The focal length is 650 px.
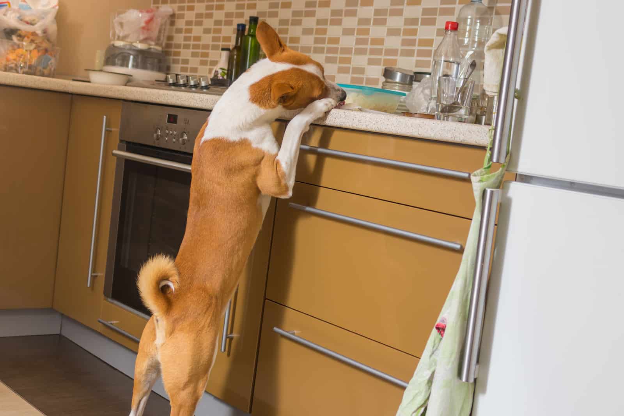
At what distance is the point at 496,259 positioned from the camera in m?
1.22

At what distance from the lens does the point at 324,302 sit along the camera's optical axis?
1625mm

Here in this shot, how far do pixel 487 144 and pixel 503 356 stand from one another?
41 centimetres

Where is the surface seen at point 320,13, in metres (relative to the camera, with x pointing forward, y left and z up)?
(2.48, -0.03, 0.74)

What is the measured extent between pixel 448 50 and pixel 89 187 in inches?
53.6

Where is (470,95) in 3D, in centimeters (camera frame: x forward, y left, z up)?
(160, -39, 28)

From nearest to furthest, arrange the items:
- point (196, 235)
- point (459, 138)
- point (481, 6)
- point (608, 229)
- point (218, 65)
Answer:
point (608, 229) < point (459, 138) < point (196, 235) < point (481, 6) < point (218, 65)

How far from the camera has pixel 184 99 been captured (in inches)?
76.4

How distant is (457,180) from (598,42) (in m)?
0.40

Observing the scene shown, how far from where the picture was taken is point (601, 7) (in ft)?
3.45

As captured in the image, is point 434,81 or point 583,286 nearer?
point 583,286

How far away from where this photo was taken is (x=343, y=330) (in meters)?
1.58

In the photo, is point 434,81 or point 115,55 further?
point 115,55

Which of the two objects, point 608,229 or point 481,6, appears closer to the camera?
point 608,229

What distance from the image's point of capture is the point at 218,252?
160 cm

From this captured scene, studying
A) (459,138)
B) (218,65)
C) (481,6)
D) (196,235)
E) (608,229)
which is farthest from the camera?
(218,65)

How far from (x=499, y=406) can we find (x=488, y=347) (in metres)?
0.11

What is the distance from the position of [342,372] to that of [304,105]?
672 millimetres

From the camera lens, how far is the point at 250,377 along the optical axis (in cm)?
178

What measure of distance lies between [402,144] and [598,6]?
51cm

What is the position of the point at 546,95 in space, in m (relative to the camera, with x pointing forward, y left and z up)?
(1.13, -0.41, 0.20)

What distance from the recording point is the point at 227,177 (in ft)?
5.25

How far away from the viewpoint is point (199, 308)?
1562 millimetres
